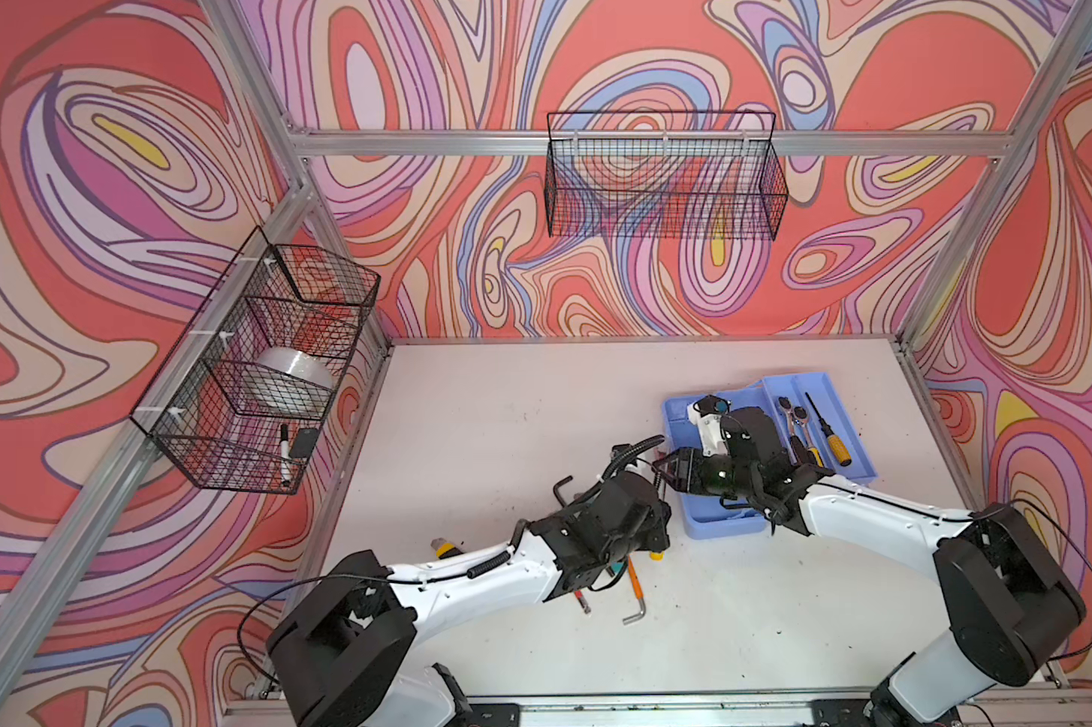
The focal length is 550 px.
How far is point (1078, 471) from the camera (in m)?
0.808
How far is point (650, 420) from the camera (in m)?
1.100
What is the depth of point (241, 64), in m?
0.797
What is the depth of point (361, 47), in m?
0.825
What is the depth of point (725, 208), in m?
1.046
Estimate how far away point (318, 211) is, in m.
0.984
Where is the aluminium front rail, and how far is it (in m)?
(1089, 721), 0.774 m
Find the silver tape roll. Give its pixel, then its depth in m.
(294, 360), 0.754 m
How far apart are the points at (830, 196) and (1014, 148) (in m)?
0.291
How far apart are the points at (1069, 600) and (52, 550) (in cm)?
93.2
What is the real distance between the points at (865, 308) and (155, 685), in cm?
135.3
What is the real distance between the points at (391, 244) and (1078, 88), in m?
1.178
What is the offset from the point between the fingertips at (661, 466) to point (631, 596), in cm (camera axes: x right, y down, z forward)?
-4.8, 20.5, -1.1
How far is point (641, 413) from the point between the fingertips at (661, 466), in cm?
23.5
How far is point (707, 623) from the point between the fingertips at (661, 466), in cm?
25.2
